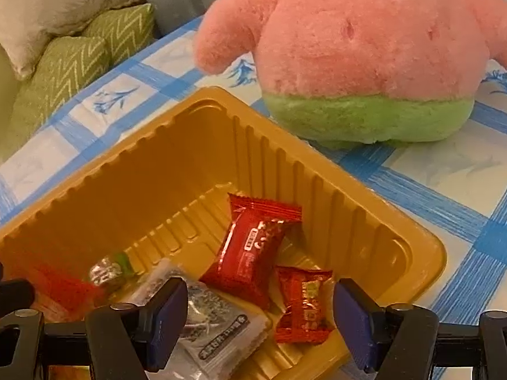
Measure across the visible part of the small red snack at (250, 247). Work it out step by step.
Real size ≈ 6.1 cm
Edges: (235, 295), (267, 200)
Size in the image = √((267 - 235)² + (295 - 200)²) = 100 px
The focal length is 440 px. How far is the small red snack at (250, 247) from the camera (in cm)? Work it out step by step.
Distance = focal length × real size / size in the image = 440 × 6.1 / 100 = 26.8 cm
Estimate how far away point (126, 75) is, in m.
0.511
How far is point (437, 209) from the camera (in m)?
0.271
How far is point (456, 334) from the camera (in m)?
0.085
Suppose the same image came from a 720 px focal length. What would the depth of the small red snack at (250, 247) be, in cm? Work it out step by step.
Distance = focal length × real size / size in the image = 720 × 6.1 / 100 = 43.9 cm
